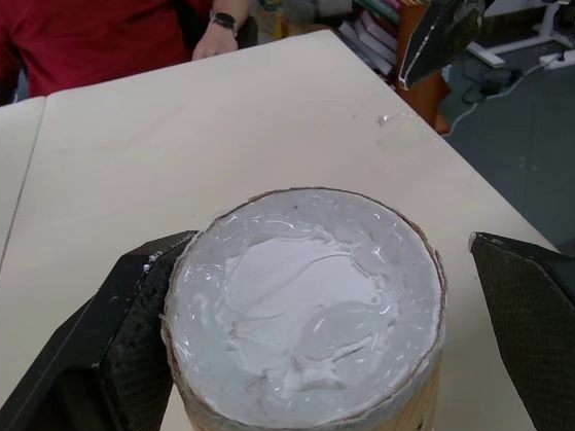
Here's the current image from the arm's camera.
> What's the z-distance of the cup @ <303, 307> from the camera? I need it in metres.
From where the picture was taken, the cup @ <303, 307> is about 0.072 metres away.
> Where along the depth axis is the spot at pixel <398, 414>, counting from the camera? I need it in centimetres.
Measured from the camera, the spot at pixel <398, 414> is 6.2 centimetres away.
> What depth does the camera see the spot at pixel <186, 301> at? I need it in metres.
The camera sees the spot at pixel <186, 301> at a depth of 0.071 metres.
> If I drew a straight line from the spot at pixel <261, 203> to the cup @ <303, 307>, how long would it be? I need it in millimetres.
The vector from the spot at pixel <261, 203> to the cup @ <303, 307> has a length of 25 millimetres.
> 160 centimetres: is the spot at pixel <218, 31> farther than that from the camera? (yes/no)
no
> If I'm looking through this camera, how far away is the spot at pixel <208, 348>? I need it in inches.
Along the camera's viewing axis, the spot at pixel <208, 348> is 2.6 inches out.
